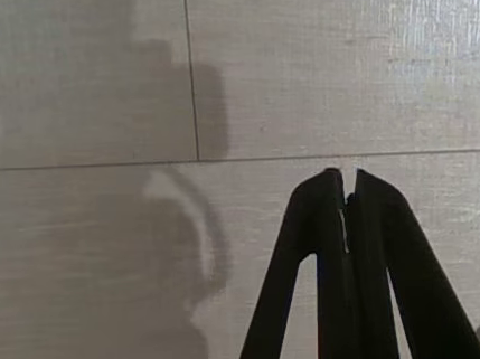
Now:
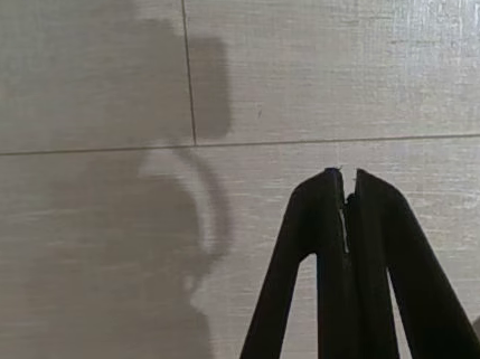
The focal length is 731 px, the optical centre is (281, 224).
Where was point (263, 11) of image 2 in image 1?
[264, 31]
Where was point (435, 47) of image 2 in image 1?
[430, 65]
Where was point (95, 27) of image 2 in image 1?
[103, 46]
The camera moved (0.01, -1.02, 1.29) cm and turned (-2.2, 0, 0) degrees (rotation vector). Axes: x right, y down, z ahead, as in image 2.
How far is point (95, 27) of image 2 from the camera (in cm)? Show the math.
Same point in image 1: (103, 46)
Lens distortion: small
Corrected for the turn = (103, 46) rotated by (2.2, 0, 0) degrees = (101, 16)
Disparity in y = 16 - 27 = -11 px
Pixels from centre = 16 - 224 = -208 px
Depth = (focal length * move down - pixels from centre * move ahead) / disparity = (731 * (-1.02) - (-208) * 1.29) / (-11) = (-745.62 - (-268.32)) / (-11) = -477.3 / (-11) = 43.4 cm
